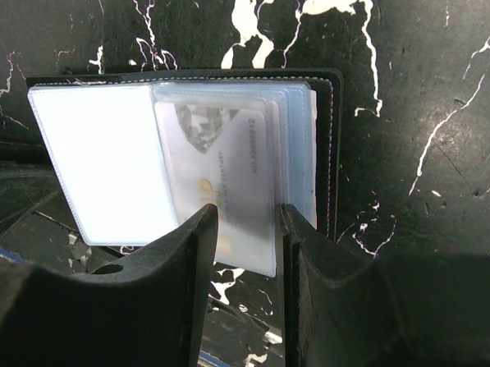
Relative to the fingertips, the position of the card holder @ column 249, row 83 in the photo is higher.
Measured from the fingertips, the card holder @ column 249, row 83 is 2 in away.
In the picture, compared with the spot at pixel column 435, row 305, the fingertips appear higher.
